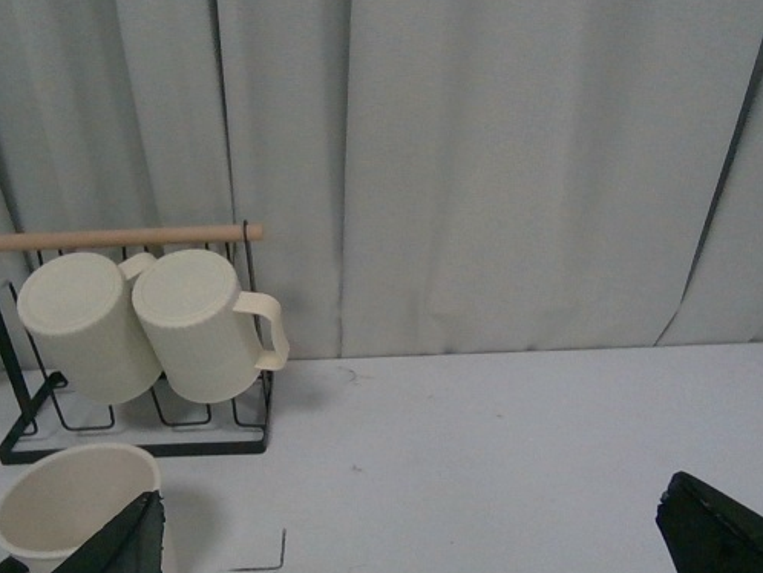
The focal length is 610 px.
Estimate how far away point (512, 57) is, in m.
0.467
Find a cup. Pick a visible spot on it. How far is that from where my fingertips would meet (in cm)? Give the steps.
Where the fingertips would meet: at (386, 495), depth ≈ 10.0 cm
Cup: at (195, 313), depth ≈ 41.1 cm
Forward = object depth - fingertip depth = 41.1 - 10.0 = 31.1 cm
Right of the fingertips ≈ -10.4 cm
Down from the fingertips ≈ -5.3 cm
Total distance = sqrt(forward^2 + right^2 + down^2) = sqrt(31.1^2 + (-10.4)^2 + (-5.3)^2) = 33.2 cm
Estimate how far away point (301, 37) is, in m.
0.452
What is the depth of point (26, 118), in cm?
48.5
